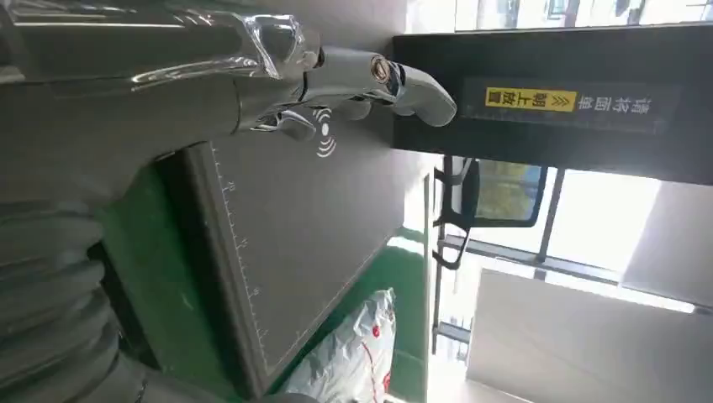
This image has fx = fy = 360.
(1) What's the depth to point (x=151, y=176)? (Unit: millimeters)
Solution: 230 mm
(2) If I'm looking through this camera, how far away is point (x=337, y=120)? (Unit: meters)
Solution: 0.376 m
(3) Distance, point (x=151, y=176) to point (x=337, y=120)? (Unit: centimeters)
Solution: 19.5 cm
